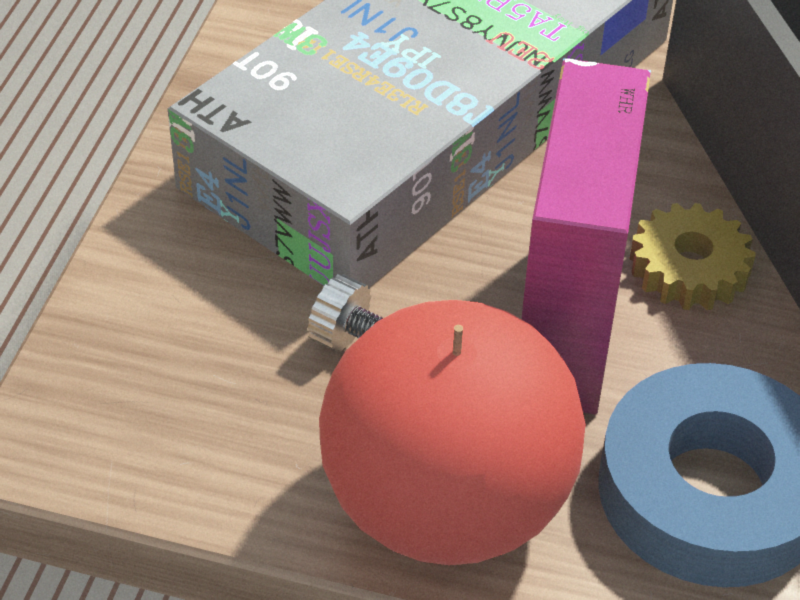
Find the distance between the gear @ (x=686, y=273) and the camera.
[A] 39.2 inches [B] 13.1 inches [C] 67.7 inches [D] 22.7 inches
D
Give me the range from the camera to the box @ (x=585, y=216).
[A] 9.9 inches [B] 5.1 inches [C] 19.2 inches
C
Tell me the distance from the viewpoint to point (x=388, y=517).
[A] 18.6 inches [B] 36.7 inches [C] 143.0 inches [D] 72.4 inches
A
Kindly provide the distance between point (x=546, y=300) and the gear @ (x=686, y=273).
[A] 2.0 inches [B] 5.3 inches [C] 3.3 inches [D] 1.3 inches
C
How far off is point (x=36, y=550) from whoever took this picture?
[A] 21.1 inches [B] 200.2 inches [C] 44.6 inches [D] 94.5 inches
A
Looking at this photo, what's the depth of point (x=546, y=300)?
[A] 20.2 inches [B] 166.3 inches [C] 40.8 inches [D] 82.3 inches
A
camera to point (x=616, y=222) distance pls
[A] 19.2 inches [B] 41.8 inches
A
Give me the depth of point (x=451, y=294).
[A] 22.9 inches [B] 38.9 inches
A
